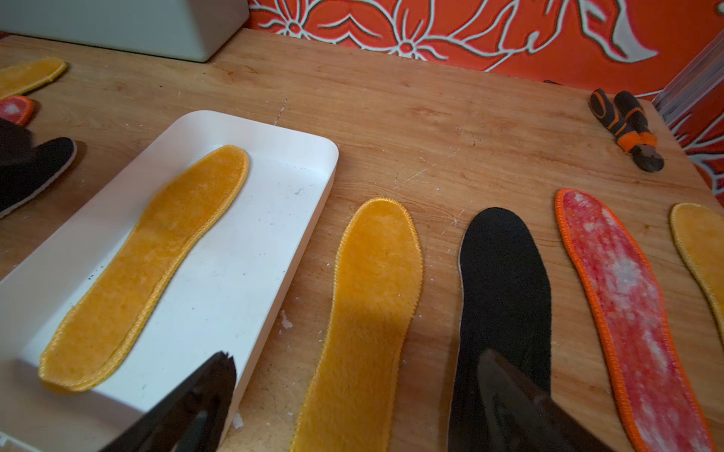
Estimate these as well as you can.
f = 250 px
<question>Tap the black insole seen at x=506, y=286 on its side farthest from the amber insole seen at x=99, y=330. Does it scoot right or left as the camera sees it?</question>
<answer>Left.</answer>
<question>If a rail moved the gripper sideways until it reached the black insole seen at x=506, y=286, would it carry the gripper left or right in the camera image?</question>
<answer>Right.</answer>
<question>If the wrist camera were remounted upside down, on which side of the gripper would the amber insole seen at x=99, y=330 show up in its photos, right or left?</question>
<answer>Right.</answer>
